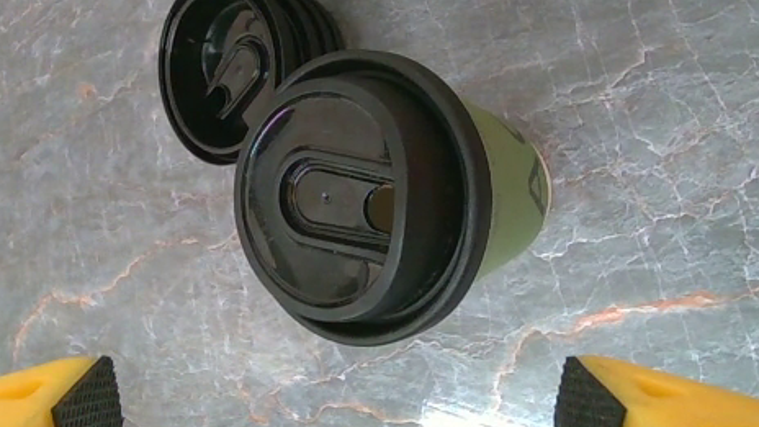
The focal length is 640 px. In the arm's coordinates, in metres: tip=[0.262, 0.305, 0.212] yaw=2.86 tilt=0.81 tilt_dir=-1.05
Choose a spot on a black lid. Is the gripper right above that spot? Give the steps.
Black lid: at (365, 179)
Going straight down, the gripper lands at: (634, 264)
Error right in the image: about -0.045 m
Error up in the image: about 0.032 m
Image right, in the arm's axes = (cos(yaw), sin(yaw)) = (cos(2.86), sin(2.86)) = (-0.961, 0.278)
Image up, in the arm's axes = (-sin(yaw), cos(yaw)) = (-0.278, -0.961)
Move = error right * image right + error up * image up = -0.045 * (-0.961, 0.278) + 0.032 * (-0.278, -0.961) = (0.034, -0.043) m
Target = tip + move = (0.262, 0.305) + (0.034, -0.043) = (0.296, 0.262) m
Distance to move = sqrt(0.034^2 + (-0.043)^2) = 0.055 m
Lined up (within 0.02 m)? 0.055 >= 0.02, so no
